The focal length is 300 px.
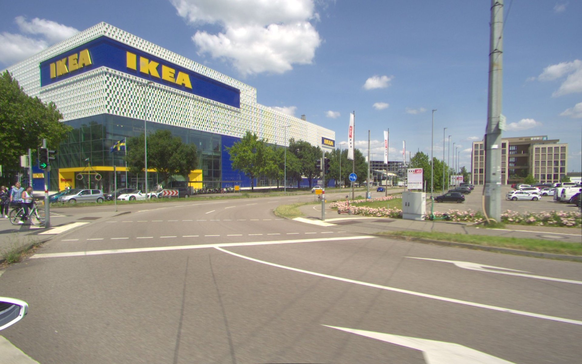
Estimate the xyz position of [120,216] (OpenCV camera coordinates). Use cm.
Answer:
(-1014, 163, 1769)

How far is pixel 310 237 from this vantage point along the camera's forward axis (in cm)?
1018

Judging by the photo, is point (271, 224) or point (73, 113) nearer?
point (271, 224)

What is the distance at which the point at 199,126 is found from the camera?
7893cm

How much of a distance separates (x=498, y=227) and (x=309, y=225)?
7412 millimetres

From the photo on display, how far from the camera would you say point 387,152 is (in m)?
49.0

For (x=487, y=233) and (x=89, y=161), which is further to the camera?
(x=89, y=161)

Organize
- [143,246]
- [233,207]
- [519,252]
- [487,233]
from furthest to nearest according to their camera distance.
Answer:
[233,207]
[487,233]
[143,246]
[519,252]

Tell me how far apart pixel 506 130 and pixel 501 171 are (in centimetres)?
148

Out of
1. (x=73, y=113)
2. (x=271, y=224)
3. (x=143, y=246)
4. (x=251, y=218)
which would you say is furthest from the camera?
(x=73, y=113)

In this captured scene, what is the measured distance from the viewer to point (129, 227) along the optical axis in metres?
12.6

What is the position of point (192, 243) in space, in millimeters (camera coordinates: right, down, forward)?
(-2910, 1581, 8793)

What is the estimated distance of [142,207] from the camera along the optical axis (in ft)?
81.8

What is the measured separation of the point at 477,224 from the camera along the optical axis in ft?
36.4

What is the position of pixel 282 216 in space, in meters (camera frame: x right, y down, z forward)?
(-0.53, 1.74, 18.46)

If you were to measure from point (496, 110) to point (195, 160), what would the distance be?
48.8m

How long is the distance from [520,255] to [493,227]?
3.88 m

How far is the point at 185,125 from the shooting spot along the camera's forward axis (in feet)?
246

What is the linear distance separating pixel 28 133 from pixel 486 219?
5288 centimetres

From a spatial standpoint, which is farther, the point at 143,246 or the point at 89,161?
the point at 89,161

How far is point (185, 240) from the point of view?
29.9ft

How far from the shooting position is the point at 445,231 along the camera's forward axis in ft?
32.9

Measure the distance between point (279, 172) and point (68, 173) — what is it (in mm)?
48916
